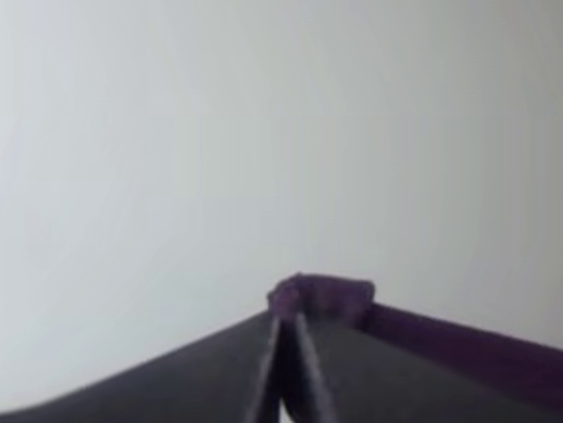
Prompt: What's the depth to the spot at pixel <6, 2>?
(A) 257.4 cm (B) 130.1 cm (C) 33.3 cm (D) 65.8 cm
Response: (D) 65.8 cm

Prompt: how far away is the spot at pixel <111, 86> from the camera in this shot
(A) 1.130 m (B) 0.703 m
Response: (B) 0.703 m

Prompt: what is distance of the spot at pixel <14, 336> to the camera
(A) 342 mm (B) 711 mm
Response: (B) 711 mm

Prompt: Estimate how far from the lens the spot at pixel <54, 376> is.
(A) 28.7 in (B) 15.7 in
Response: (A) 28.7 in

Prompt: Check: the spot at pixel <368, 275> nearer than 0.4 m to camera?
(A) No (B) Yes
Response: (A) No

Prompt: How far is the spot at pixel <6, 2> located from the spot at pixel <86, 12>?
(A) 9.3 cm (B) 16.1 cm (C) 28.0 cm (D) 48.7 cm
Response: (A) 9.3 cm

